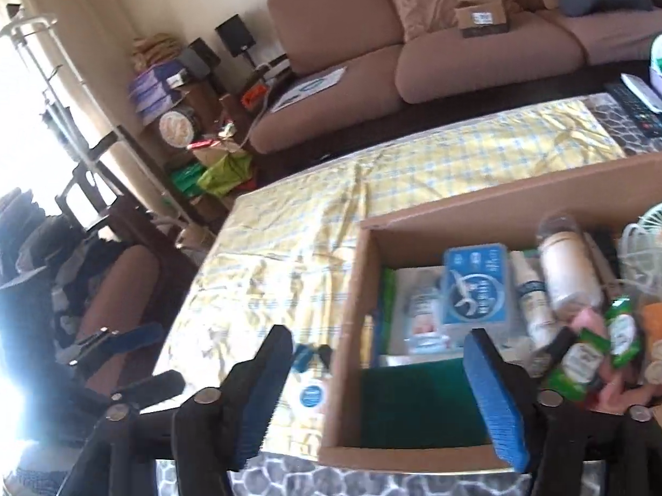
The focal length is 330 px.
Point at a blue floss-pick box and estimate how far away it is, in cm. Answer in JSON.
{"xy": [480, 298], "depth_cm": 26.3}
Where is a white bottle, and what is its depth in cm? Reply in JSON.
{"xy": [542, 327], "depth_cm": 23.7}
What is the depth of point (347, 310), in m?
0.268
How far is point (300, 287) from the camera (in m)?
0.442
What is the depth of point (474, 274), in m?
0.281
